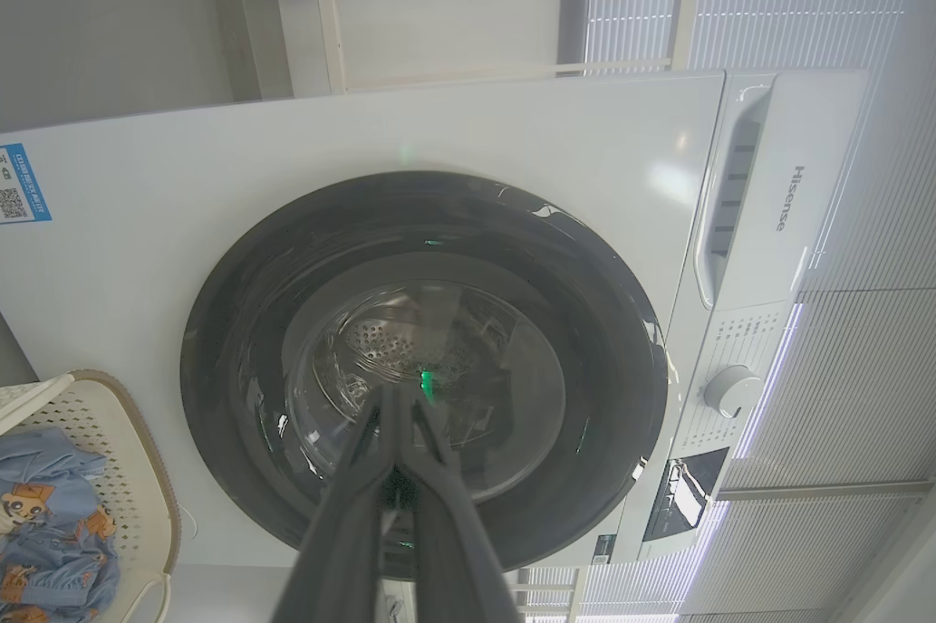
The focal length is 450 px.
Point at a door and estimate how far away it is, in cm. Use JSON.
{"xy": [421, 362], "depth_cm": 50.1}
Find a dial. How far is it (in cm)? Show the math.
Position in the image: (729, 390)
Opposite edges: (719, 412), (748, 369)
Size in pixels = sqrt((748 - 719)^2 + (412 - 369)^2) = 52 px
Real size ≈ 5.2 cm
Depth = focal length * real size / size in pixels = 450 * 5.2 / 52 = 45.0 cm
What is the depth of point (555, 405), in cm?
47.3
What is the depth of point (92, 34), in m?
0.622
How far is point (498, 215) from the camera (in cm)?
35.4
